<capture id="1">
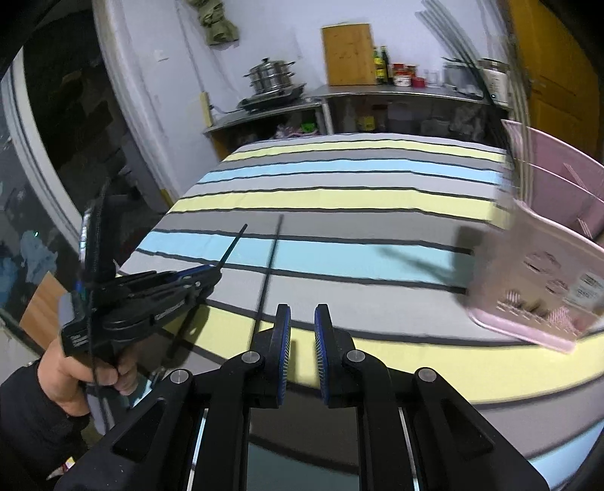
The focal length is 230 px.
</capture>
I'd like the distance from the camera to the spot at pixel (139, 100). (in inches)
about 30.9 inches
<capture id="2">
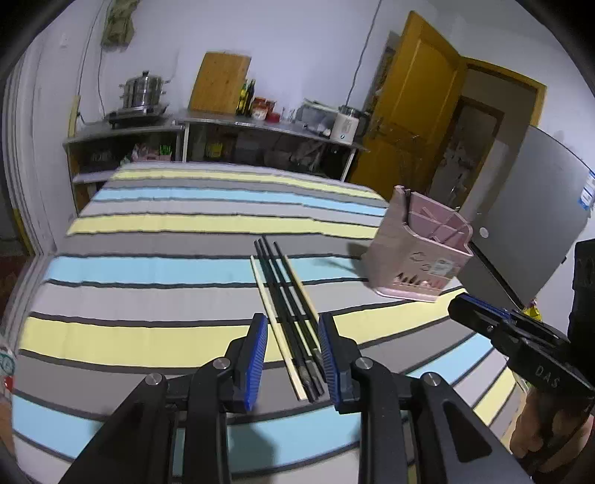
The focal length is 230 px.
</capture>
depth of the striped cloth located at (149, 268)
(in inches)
about 9.6 inches
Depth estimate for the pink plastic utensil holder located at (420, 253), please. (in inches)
about 11.0 inches
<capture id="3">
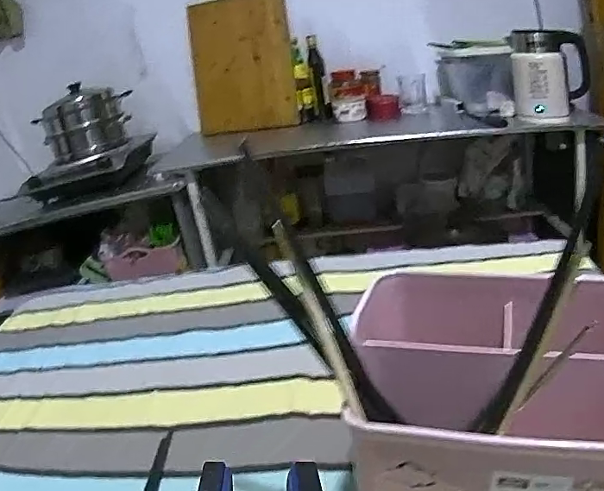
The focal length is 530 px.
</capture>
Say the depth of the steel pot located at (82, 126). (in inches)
about 54.2 inches
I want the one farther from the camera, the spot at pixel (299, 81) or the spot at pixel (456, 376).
the spot at pixel (299, 81)
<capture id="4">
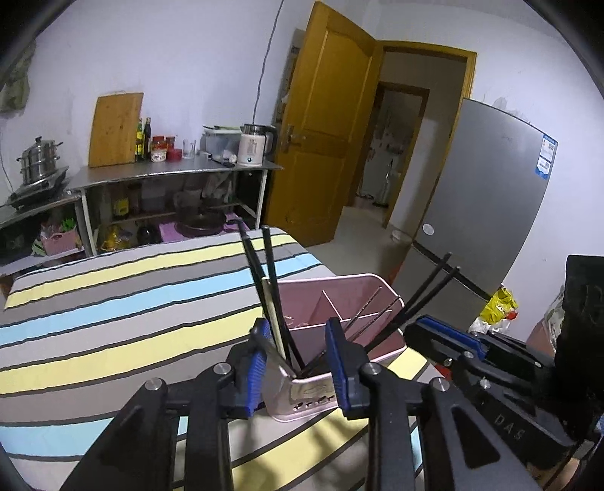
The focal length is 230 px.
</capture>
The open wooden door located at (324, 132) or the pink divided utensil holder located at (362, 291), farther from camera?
the open wooden door
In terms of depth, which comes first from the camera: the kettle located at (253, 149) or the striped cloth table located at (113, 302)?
the striped cloth table
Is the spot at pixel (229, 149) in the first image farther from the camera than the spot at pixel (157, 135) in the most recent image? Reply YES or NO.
YES
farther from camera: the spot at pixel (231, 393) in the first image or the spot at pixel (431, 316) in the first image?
the spot at pixel (431, 316) in the first image
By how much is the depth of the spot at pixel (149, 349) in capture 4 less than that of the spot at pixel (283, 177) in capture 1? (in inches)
4.9 inches
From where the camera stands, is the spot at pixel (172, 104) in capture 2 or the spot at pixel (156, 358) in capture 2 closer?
the spot at pixel (156, 358) in capture 2
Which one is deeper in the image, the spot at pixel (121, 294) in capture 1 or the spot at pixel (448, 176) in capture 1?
the spot at pixel (448, 176) in capture 1
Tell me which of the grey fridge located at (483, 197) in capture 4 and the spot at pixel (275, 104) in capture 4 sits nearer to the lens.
the grey fridge located at (483, 197) in capture 4
